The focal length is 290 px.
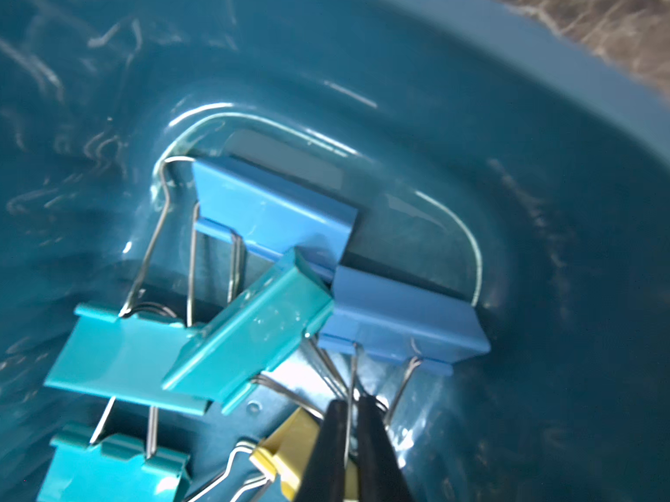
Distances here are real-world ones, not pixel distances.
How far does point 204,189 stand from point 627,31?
0.466 feet

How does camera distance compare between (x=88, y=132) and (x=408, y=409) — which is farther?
(x=408, y=409)

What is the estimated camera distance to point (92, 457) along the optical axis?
12.1cm

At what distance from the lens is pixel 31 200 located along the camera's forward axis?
8.2cm

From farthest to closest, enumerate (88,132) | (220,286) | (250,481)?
(250,481) → (220,286) → (88,132)

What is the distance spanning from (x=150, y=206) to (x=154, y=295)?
0.105 ft

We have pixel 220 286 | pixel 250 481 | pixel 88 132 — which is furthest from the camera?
pixel 250 481

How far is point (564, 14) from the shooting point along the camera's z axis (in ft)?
0.30

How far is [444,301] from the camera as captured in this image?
4.01 inches

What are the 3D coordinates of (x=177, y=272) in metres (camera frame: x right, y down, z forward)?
(-0.058, 0.007, 0.111)

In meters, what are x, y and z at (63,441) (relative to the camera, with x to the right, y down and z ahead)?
(-0.106, 0.070, 0.119)

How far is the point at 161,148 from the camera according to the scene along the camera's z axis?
0.319ft

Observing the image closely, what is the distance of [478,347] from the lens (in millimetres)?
91

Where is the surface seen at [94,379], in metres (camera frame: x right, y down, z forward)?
(-0.081, 0.040, 0.102)

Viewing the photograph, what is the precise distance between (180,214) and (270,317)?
0.05 m

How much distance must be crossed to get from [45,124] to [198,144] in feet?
0.11

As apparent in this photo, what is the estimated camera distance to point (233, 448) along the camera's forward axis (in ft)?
0.43

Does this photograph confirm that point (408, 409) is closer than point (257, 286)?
No

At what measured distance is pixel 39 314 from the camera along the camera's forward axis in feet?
0.33

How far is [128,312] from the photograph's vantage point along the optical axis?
0.11 m

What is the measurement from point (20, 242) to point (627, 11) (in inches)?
7.60

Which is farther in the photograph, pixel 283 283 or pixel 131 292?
pixel 131 292
